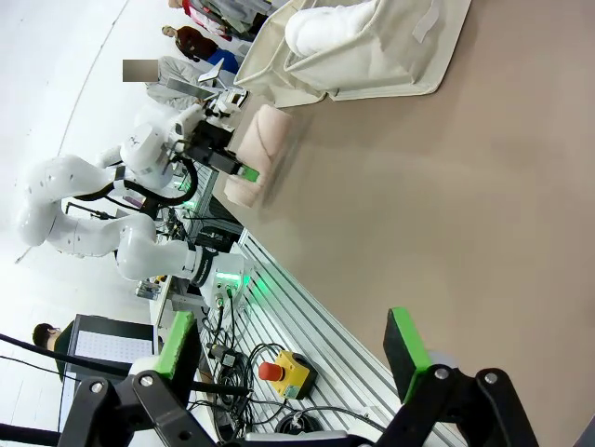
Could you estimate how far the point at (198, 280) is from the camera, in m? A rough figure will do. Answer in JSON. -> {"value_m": 1.02}
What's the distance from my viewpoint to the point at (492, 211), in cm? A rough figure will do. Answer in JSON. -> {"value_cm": 29}
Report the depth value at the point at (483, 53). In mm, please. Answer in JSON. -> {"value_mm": 336}
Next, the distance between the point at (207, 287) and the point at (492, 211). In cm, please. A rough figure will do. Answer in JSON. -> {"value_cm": 90}
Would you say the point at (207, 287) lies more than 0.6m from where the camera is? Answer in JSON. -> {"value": true}
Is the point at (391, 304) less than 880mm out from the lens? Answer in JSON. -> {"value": true}
